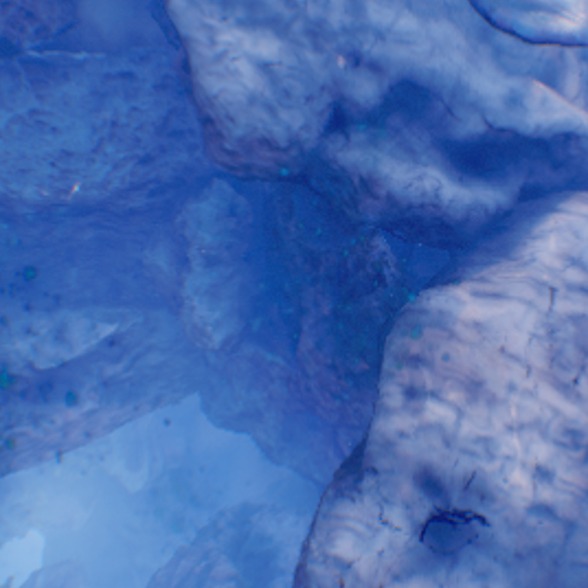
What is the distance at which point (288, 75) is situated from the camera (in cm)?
695

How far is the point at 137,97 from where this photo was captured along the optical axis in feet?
28.8

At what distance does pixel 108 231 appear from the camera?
34.3 feet

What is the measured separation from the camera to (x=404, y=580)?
5.66m

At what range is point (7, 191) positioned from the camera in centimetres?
893

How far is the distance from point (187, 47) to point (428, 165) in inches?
102

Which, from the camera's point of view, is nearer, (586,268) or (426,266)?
(586,268)

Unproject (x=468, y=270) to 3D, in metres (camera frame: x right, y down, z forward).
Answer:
(1.87, -0.25, 7.22)

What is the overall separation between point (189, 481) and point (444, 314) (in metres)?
11.7

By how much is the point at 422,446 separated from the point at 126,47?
5.97 metres

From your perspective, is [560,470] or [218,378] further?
[218,378]

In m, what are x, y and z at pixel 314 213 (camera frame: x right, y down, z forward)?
(0.28, -0.90, 7.80)

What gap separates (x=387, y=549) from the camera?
5.55 m

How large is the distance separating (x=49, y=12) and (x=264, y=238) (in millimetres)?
3810

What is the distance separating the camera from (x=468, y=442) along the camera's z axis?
5591 mm

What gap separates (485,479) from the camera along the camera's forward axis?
5646 millimetres

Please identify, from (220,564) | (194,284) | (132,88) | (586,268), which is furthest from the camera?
(220,564)

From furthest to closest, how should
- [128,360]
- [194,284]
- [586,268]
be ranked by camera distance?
[128,360], [194,284], [586,268]

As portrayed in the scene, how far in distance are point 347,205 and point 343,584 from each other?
3.65 meters

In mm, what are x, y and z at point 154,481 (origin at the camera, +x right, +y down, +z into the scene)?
(-2845, 4035, 16360)

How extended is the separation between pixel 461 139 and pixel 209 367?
5.96m

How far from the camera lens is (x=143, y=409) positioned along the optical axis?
458 inches

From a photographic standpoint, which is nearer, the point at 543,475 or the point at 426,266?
the point at 543,475
